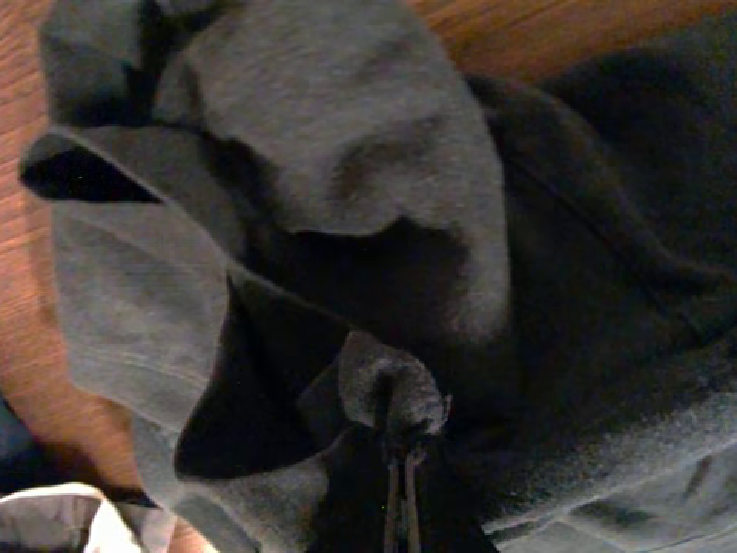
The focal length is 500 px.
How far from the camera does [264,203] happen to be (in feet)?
0.484

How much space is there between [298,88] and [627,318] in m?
0.109

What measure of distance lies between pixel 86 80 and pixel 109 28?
0.62 inches

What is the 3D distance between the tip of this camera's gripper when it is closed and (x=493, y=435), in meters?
0.038

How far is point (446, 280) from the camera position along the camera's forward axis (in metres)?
0.130

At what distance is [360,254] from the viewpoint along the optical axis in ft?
0.473

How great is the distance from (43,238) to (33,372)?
6.8 cm

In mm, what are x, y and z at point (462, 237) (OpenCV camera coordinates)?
(25, -10, 130)

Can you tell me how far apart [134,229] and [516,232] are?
0.110 m

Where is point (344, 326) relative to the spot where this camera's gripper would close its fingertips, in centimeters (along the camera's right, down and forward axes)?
(-1.3, -2.0, 4.3)

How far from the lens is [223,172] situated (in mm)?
144

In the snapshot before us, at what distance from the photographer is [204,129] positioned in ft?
0.473

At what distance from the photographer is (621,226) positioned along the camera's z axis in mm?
138

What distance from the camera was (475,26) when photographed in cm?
13.8

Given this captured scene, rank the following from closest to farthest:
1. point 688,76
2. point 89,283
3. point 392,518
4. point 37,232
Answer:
point 392,518 → point 688,76 → point 89,283 → point 37,232

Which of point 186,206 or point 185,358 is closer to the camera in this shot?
point 186,206

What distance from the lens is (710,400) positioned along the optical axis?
0.354 feet

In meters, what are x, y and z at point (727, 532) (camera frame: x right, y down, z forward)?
(0.145, 0.104, 0.188)

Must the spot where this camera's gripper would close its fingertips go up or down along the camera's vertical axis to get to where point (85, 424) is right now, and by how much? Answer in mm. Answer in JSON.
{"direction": "down", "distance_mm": 33}

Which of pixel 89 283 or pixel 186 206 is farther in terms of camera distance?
pixel 89 283

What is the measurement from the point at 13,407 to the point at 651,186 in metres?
0.273

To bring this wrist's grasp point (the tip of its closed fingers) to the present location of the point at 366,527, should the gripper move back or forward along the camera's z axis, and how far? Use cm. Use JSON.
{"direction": "back", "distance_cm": 3.5}

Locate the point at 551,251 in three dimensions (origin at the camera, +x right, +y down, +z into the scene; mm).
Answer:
(55, -7, 144)

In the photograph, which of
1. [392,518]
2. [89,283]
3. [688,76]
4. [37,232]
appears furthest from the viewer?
[37,232]

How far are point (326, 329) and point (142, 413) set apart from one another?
0.092 m

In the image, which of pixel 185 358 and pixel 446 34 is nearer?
pixel 446 34

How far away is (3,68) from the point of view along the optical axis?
164 millimetres
